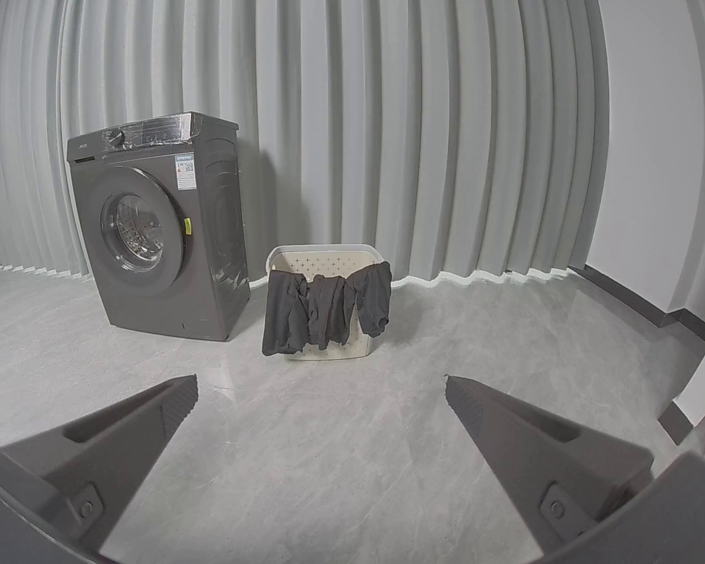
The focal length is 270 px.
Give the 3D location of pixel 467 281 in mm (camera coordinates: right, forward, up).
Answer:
(686, 1553, -6)

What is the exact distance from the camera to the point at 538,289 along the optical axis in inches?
58.55

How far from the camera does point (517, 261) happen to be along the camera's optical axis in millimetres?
1560

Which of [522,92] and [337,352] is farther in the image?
[522,92]

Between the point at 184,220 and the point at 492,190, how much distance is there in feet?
4.985

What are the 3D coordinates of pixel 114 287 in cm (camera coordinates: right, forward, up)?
(-95.4, 83.2, -5.3)

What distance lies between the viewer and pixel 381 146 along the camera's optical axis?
1229 millimetres

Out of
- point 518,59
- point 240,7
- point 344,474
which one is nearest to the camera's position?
point 344,474

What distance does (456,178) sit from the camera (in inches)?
52.89

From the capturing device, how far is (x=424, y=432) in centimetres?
70.6

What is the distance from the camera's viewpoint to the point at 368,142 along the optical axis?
115.9 cm

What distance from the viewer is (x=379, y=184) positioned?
131.3cm

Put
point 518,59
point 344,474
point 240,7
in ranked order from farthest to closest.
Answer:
point 518,59, point 240,7, point 344,474

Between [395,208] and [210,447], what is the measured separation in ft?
4.090

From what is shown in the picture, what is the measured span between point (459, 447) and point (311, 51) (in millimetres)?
1626

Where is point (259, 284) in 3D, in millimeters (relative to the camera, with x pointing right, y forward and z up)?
(-515, 1436, -19)

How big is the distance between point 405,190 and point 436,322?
65.0 centimetres

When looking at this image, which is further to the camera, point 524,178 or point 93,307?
point 524,178

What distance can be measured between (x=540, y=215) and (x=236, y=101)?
1781 mm

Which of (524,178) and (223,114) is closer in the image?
(223,114)

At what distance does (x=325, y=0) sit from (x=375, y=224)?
1.158m

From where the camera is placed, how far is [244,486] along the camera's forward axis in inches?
20.69

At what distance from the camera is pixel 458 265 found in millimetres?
1534
